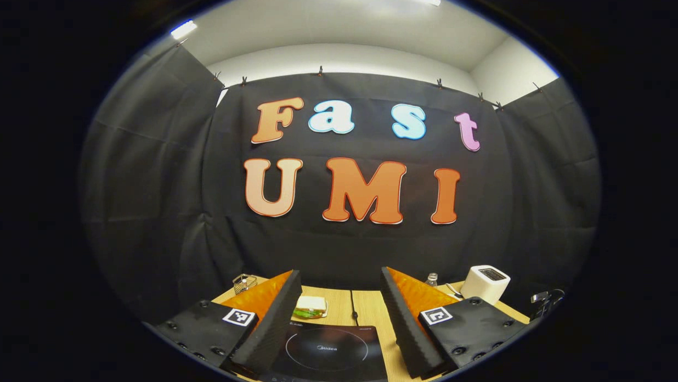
| true distance the spot at x=242, y=249 to the spot at x=374, y=151 (centimeters) | 82.4 |
| sensor-to-spot at x=380, y=294 distance (centimeters) | 60.4 |
| estimated depth of the spot at x=461, y=268 (centimeters) | 64.0 |
| the spot at x=308, y=272 camera range (centimeters) | 68.9 |
